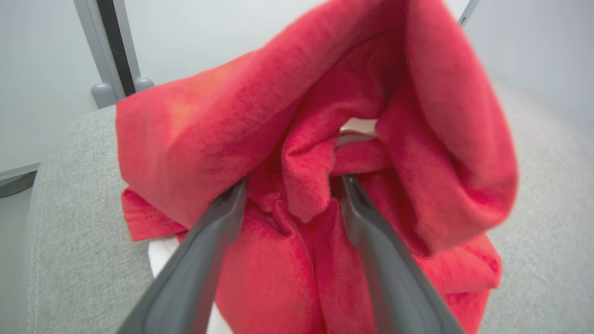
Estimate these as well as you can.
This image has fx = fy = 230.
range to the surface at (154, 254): 0.135 meters
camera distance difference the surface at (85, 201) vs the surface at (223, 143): 0.100 meters
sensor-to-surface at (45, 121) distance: 0.429 meters
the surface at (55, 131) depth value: 0.452 meters
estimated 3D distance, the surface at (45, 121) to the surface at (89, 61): 0.156 meters
